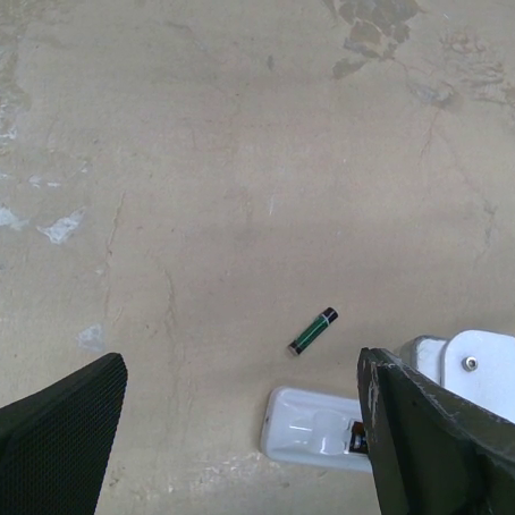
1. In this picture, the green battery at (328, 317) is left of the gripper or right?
right
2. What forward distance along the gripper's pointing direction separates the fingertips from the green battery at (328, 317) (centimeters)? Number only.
13.2
